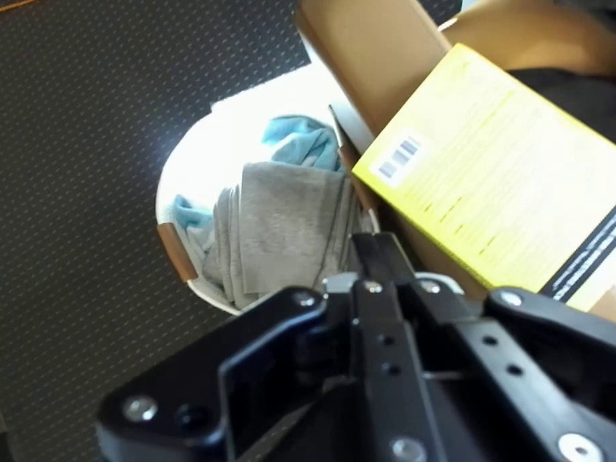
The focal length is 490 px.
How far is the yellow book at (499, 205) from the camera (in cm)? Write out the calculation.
Physical size: about 14.2 cm
Edges: (455, 260), (572, 117)
Apparent size = sqrt((572 - 455)^2 + (260 - 117)^2) = 185 px
Distance = focal length * physical size / apparent size = 490 * 14.2 / 185 = 37.6 cm
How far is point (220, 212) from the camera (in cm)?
87.3
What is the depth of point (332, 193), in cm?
84.0
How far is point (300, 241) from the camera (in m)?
0.827
